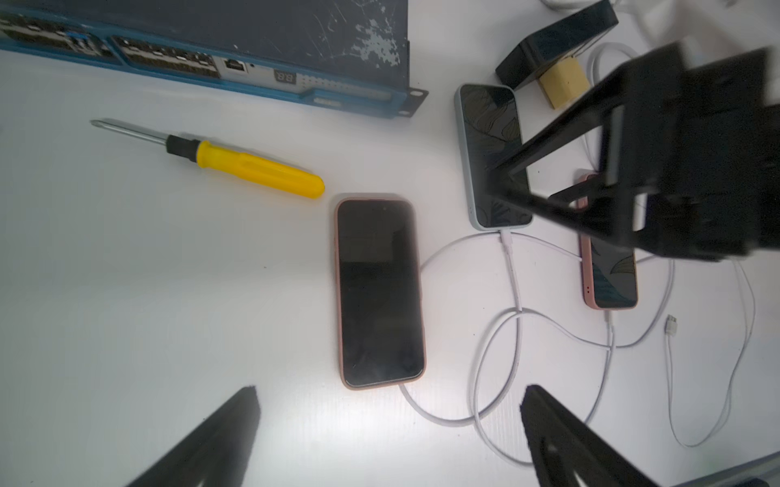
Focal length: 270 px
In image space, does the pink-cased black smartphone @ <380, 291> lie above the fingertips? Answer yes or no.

Yes

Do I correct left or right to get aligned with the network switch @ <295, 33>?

left

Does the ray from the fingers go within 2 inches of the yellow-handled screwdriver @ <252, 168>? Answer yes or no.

No

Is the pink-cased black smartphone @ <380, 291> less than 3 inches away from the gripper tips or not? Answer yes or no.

No

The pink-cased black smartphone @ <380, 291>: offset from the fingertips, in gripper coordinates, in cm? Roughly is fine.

left 1; down 5; forward 13

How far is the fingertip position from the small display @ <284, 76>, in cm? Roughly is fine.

23

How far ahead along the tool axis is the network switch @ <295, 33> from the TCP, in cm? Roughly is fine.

19

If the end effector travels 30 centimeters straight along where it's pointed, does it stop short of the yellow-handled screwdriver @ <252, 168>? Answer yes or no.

No

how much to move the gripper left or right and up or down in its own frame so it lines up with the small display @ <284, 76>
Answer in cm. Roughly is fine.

left 8; up 10

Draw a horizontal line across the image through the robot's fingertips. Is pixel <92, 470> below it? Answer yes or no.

Yes

